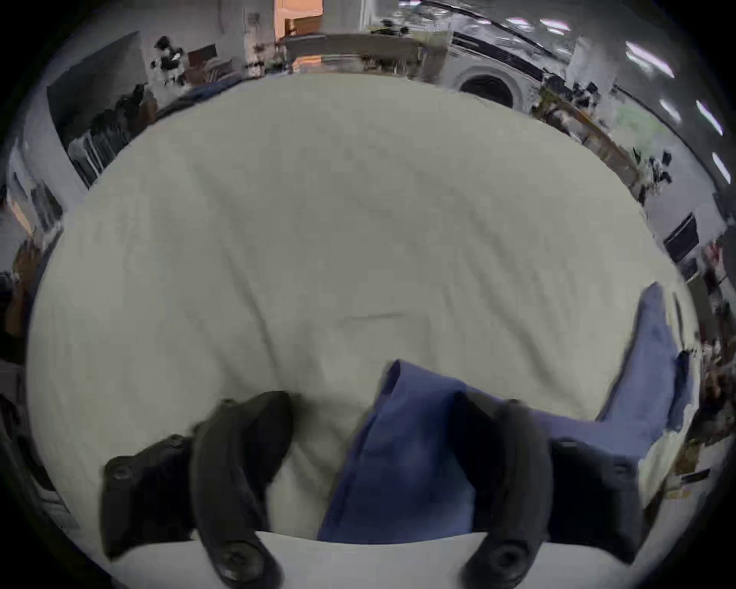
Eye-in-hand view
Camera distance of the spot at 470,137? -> I'd estimate 232 mm.
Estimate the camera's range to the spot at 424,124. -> Somewhere near 230 mm.
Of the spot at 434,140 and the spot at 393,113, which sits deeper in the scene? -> The spot at 393,113, I'd say.
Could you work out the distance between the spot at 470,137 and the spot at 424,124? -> 68 mm or so.
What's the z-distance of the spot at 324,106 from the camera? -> Close to 236 mm.
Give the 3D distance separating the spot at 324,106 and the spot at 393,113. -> My estimate is 102 mm.
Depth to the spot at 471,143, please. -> Depth: 221 mm.
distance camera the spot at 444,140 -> 211 mm from the camera.
